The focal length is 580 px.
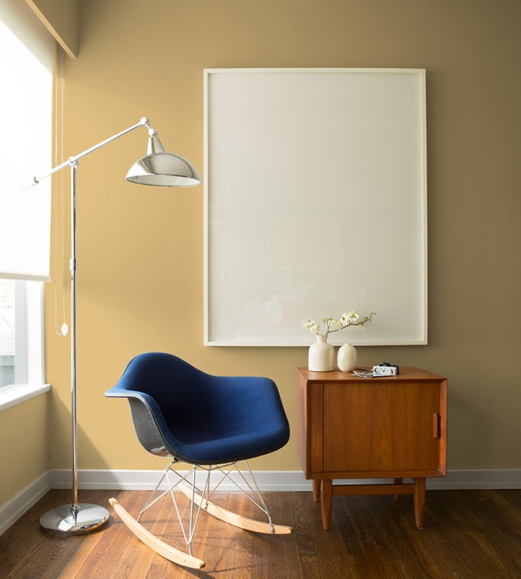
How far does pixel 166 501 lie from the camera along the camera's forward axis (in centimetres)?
313

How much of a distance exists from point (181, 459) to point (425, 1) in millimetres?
2884

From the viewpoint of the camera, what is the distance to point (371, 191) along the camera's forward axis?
335 cm

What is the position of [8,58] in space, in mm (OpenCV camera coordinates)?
(-1253, -1144, 2877)

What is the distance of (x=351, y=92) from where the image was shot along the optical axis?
335 centimetres

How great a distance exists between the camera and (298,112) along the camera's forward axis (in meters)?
3.35

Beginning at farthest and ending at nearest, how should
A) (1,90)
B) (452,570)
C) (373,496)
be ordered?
(373,496)
(1,90)
(452,570)

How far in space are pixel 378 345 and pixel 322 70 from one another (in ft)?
5.28

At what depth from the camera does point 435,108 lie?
3.39 m

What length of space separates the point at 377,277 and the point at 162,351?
1310mm

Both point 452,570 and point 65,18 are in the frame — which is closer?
point 452,570

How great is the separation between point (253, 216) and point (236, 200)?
0.13m

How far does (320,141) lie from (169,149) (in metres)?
0.87

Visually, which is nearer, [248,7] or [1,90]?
[1,90]

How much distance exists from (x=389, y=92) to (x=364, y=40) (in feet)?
1.12

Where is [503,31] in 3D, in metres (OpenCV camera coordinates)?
(1.42, -1.51, 3.38)

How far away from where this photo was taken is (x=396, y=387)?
9.27 ft

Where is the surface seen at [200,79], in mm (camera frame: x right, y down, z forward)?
(-348, -1222, 3377)

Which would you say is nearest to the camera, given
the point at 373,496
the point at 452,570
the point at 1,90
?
the point at 452,570

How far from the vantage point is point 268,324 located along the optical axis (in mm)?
3336

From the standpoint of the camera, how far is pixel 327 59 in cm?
338

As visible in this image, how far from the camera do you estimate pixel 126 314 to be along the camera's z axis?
3369mm

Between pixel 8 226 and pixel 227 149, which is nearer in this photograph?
pixel 8 226
